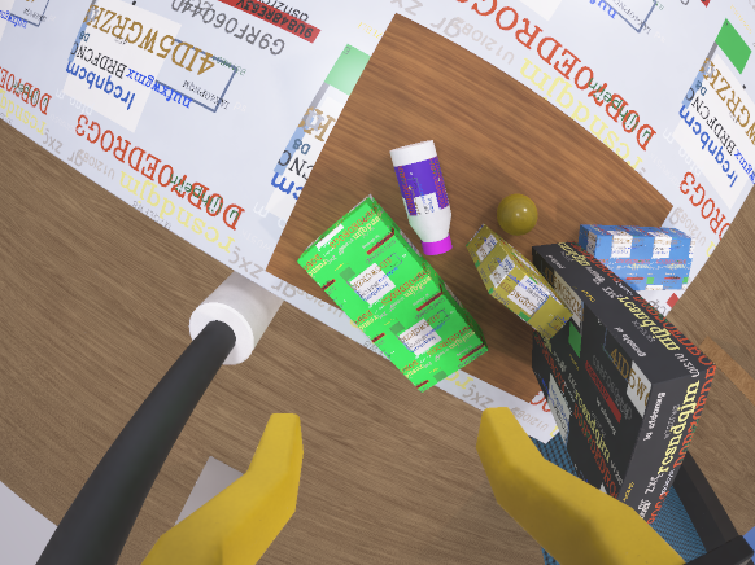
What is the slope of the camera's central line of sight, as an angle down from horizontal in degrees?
67 deg
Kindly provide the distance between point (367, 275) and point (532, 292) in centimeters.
16 cm
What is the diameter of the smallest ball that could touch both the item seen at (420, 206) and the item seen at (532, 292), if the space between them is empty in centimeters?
2 cm
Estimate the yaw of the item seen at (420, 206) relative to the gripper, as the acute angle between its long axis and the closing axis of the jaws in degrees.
74 deg
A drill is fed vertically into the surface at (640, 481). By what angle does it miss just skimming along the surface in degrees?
90 deg
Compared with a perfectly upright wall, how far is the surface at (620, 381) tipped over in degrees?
0 deg
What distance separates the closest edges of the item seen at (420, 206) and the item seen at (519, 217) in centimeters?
5 cm
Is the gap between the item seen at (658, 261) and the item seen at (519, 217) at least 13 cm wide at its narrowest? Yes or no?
no
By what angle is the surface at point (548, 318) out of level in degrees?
0 deg
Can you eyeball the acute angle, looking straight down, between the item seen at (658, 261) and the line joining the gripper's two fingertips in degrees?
3 deg
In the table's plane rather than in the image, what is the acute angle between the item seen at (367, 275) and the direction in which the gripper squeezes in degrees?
49 deg
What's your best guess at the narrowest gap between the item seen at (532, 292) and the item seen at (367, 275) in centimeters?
4 cm
